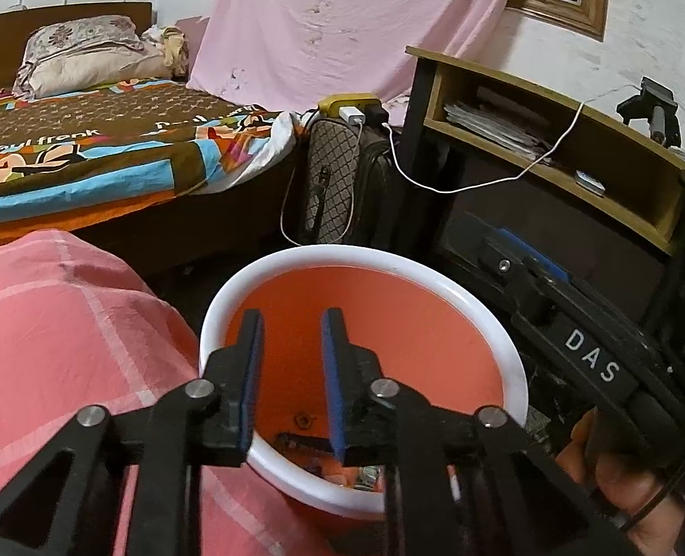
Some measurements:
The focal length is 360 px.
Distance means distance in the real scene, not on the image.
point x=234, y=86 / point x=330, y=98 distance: 832 millimetres
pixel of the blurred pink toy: Not found
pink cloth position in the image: x=8, y=356
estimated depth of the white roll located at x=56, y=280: Not in the image
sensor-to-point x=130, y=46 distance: 1378 millimetres
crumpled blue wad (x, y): Crumpled blue wad not visible
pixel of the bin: x=507, y=345
